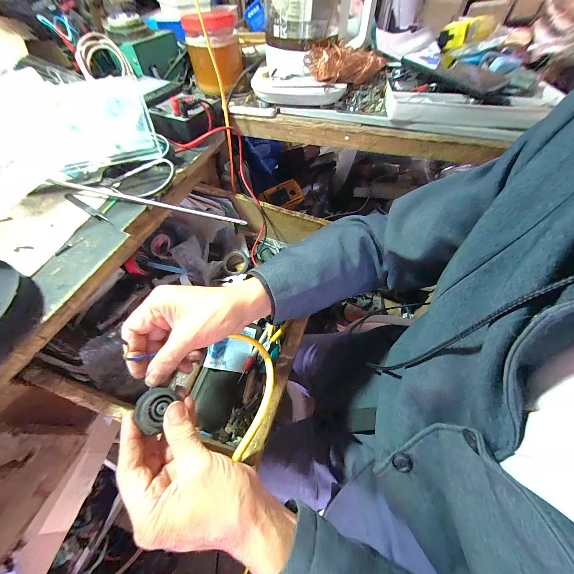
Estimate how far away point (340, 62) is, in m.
0.399
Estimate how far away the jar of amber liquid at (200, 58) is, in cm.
43.5
